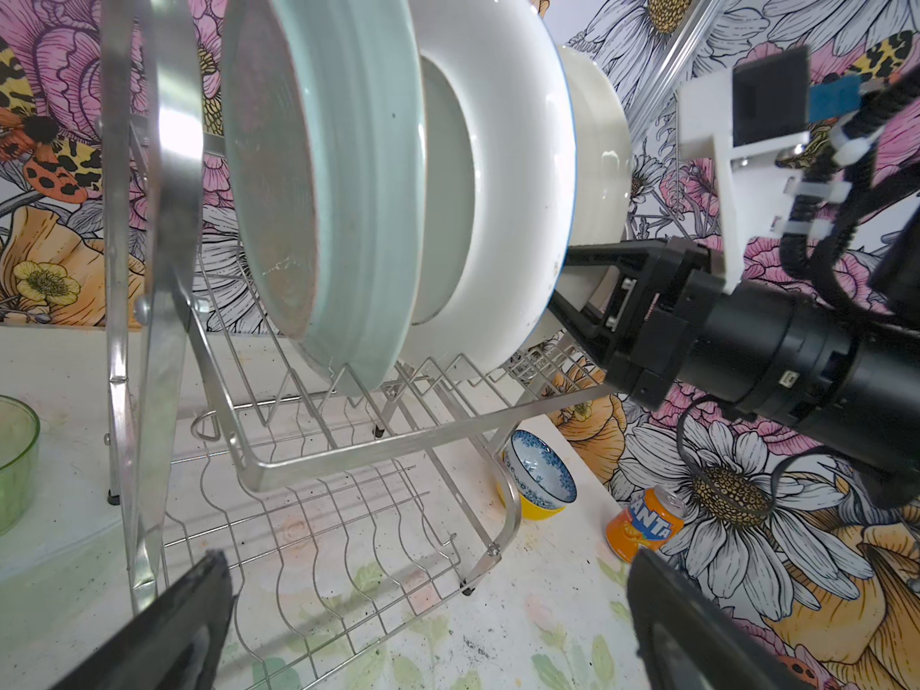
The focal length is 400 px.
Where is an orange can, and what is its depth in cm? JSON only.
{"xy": [647, 522], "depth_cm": 58.4}
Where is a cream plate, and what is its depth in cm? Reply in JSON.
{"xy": [484, 41], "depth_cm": 16.7}
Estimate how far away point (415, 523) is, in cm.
51.5
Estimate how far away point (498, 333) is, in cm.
19.5
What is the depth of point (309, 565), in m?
0.421
